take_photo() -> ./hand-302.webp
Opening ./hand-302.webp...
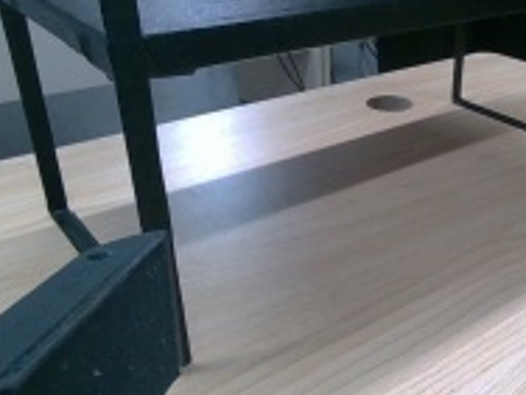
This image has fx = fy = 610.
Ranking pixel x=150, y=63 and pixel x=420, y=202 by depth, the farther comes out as pixel x=420, y=202.
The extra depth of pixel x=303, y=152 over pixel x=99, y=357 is 22.0 inches.
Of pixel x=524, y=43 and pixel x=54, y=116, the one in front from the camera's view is pixel x=524, y=43.
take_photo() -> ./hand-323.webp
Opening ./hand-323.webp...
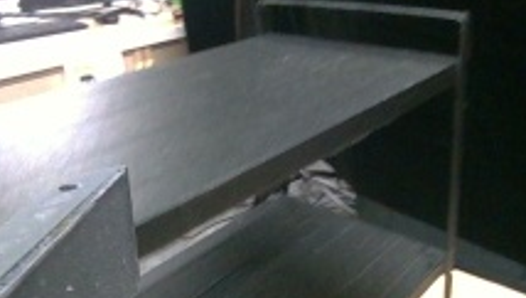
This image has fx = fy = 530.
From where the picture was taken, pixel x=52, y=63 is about 63.7 inches away.
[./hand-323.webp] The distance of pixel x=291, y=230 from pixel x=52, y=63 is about 52.5 inches.
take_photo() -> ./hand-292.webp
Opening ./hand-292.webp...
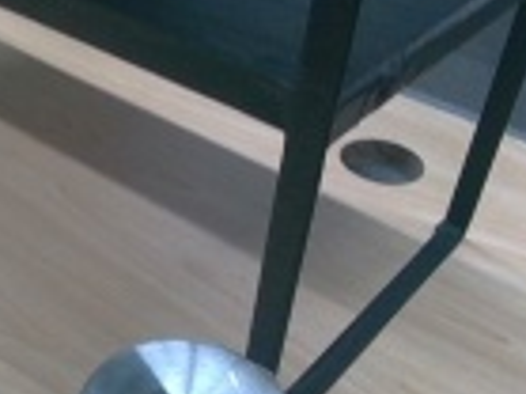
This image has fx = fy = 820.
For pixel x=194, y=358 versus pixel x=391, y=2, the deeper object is pixel x=391, y=2.
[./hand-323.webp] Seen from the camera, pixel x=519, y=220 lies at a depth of 50.0 inches.
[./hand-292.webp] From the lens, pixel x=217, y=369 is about 9.9 inches away.
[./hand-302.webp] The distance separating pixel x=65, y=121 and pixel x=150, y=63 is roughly 62.9 inches.
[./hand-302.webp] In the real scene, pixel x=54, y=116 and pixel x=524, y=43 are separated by 49.0 inches, point to point.
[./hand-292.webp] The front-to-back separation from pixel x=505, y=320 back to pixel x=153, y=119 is 5.1 inches.
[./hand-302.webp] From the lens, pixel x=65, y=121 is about 71.0 inches away.
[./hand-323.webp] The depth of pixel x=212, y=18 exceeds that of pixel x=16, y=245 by 61.0 inches.
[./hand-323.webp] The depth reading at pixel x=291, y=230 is 19.5 inches.
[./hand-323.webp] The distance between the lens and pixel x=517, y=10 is 44.9 inches.
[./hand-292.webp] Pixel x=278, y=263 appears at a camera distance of 12.3 inches.
